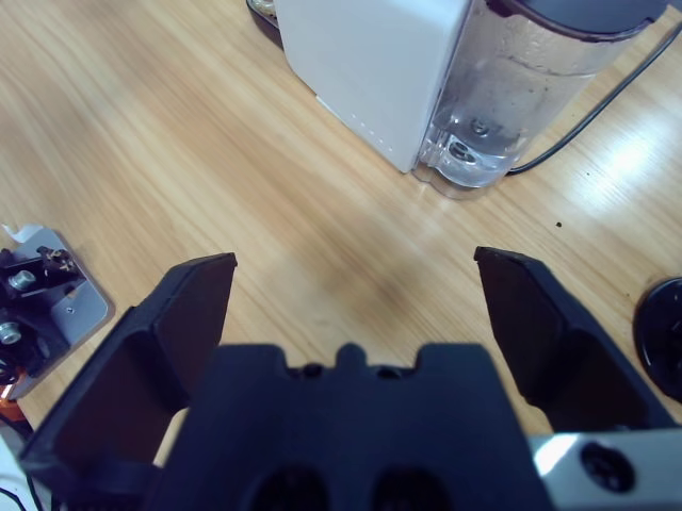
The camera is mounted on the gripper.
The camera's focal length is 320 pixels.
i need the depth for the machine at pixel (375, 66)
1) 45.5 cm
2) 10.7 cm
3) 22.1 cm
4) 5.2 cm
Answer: 3
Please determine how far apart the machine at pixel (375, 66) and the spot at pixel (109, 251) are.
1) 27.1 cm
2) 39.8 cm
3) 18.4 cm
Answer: 1
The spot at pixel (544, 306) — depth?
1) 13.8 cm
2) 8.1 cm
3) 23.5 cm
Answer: 2
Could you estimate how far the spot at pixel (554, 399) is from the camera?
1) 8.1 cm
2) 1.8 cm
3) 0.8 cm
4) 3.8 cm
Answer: 1
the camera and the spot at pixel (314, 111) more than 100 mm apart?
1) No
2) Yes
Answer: 2
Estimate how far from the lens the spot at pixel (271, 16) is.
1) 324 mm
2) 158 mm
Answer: 1
